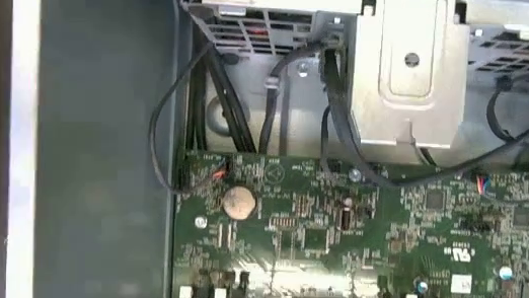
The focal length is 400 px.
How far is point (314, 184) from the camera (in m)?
0.25
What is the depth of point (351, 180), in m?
0.25
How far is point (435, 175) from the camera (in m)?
0.25
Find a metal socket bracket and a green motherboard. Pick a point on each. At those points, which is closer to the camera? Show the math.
Metal socket bracket: at (409, 56), depth ≈ 16.9 cm
Green motherboard: at (317, 236), depth ≈ 25.5 cm
Comparison: 16.9 < 25.5
Closer to the camera: metal socket bracket
